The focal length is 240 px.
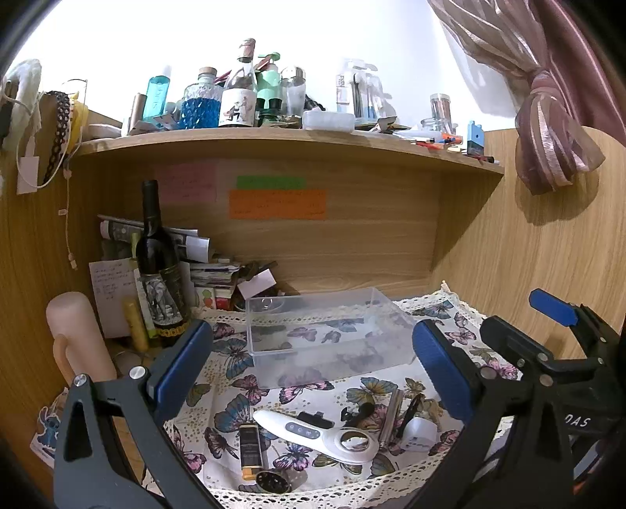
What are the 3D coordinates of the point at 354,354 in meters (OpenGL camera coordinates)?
(0.058, -0.144, -0.315)

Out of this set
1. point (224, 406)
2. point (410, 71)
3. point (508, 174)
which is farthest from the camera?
point (410, 71)

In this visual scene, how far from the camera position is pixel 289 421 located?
0.231m

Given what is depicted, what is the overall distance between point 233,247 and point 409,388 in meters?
0.435

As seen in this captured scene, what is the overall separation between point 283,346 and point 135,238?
315mm

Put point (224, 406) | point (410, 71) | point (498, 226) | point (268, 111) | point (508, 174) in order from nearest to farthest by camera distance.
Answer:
point (224, 406) → point (268, 111) → point (508, 174) → point (498, 226) → point (410, 71)

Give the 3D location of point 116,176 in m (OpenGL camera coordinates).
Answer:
(-0.418, 0.162, -0.364)

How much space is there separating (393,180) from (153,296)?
55.1 centimetres

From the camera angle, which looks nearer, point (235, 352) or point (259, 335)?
point (235, 352)

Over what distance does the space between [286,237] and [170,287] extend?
27.6cm

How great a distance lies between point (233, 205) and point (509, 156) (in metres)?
0.585

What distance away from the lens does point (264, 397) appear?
0.283 metres

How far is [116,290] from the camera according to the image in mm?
315

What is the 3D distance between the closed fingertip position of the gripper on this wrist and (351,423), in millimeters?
217

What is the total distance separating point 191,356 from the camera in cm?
8.1

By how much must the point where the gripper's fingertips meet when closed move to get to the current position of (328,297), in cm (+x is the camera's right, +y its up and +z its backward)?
(2.8, -5.1, -32.7)

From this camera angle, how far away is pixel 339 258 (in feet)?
1.852

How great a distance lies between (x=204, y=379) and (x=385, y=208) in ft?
1.694

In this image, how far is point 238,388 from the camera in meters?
0.290

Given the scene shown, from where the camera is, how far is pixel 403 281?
24.49 inches

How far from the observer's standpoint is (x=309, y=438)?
0.207 meters

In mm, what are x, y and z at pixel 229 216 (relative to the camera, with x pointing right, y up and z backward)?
(-179, 78, -486)

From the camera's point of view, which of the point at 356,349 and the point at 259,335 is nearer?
the point at 356,349

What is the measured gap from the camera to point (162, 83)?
0.933 ft

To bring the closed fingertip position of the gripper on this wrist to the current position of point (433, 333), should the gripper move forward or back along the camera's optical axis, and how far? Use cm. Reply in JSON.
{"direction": "back", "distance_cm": 3.8}

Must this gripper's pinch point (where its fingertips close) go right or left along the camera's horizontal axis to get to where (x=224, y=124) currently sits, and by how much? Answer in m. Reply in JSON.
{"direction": "left", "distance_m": 0.120}

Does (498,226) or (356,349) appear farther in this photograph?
(498,226)
